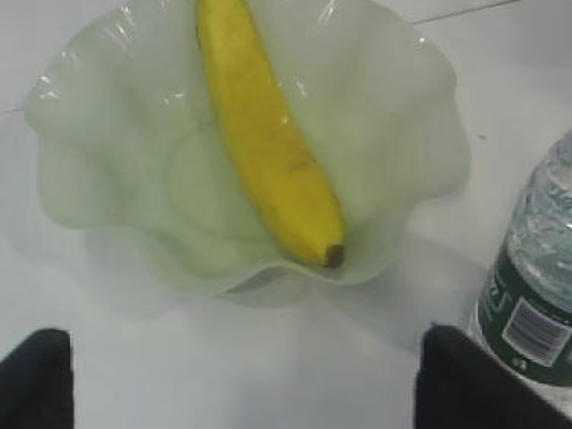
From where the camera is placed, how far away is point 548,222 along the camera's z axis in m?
0.26

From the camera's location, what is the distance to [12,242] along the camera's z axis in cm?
37.9

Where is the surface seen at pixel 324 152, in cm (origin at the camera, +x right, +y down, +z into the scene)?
(2.1, -3.4, 41.7)

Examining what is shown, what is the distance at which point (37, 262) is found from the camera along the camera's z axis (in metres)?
0.37

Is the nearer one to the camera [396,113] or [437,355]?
[437,355]

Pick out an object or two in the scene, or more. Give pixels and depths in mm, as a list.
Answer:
- plate (110, 133): 401 mm

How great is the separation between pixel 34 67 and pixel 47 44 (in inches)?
0.89

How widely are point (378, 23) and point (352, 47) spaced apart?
1.9 cm

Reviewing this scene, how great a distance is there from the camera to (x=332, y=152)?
1.367 ft

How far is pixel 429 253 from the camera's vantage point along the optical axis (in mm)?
381

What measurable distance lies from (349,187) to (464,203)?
6.1cm

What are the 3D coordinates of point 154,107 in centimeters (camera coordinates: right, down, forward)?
(-7.6, -6.2, 42.4)

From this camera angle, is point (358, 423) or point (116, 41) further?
point (116, 41)

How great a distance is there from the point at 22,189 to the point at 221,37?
137 mm

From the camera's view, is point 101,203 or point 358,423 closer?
point 358,423

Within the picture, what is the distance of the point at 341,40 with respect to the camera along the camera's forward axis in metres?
0.42

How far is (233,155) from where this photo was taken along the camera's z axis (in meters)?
0.39

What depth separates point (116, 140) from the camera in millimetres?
403
